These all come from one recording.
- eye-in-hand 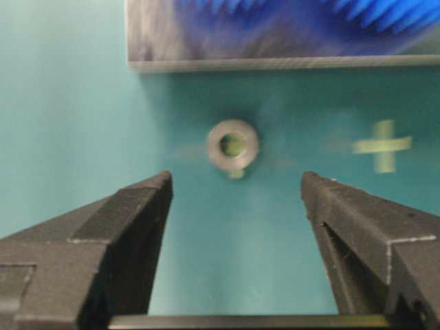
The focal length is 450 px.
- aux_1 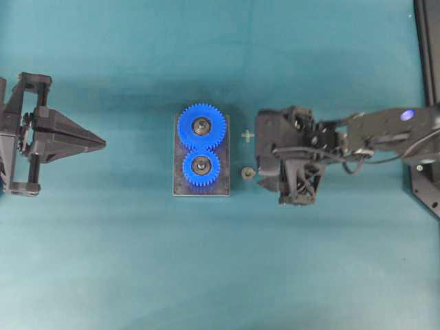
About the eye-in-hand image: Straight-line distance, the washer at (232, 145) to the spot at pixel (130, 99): 0.052 metres.
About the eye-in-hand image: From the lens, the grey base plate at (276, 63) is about 0.185 metres away.
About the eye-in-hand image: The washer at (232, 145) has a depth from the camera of 0.204 metres.
